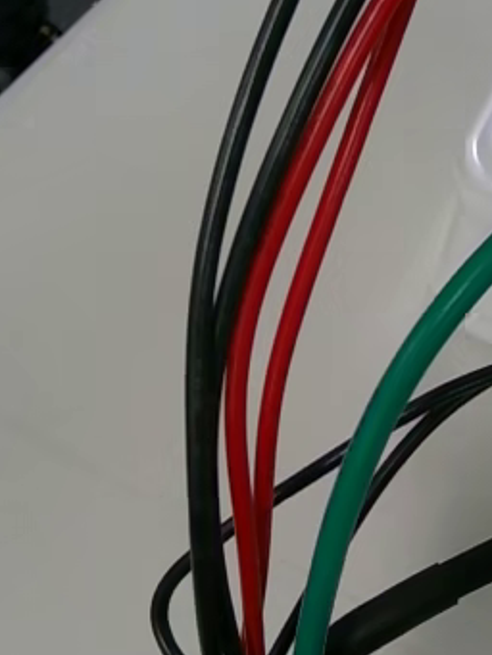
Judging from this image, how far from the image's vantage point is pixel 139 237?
36.9cm

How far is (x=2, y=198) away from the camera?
1.258ft

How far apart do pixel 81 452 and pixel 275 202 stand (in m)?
0.237

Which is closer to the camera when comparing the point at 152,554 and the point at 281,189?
the point at 281,189

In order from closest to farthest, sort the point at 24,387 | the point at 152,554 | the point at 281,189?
the point at 281,189 < the point at 152,554 < the point at 24,387

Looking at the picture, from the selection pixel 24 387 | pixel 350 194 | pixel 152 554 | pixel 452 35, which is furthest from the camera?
pixel 452 35

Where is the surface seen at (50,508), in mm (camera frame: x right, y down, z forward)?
(-76, 71, 297)

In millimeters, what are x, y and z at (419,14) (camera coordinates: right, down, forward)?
(103, -185, 448)

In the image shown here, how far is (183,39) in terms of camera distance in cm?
44.3

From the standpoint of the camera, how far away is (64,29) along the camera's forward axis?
4.787 feet

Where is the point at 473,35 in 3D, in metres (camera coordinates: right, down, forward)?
(0.132, -0.170, 0.438)

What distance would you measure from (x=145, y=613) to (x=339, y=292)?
160 mm

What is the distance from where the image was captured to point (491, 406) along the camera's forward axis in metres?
0.309

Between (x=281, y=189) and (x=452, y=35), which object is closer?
(x=281, y=189)

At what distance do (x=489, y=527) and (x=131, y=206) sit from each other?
0.737ft

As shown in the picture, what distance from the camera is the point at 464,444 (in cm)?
30.1

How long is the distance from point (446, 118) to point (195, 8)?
6.50 inches

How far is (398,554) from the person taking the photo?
0.278m

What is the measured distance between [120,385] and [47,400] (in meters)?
0.031

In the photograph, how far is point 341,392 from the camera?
12.42 inches

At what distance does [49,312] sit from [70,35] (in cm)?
18.8

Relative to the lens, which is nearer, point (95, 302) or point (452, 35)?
point (95, 302)

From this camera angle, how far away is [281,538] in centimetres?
28.3
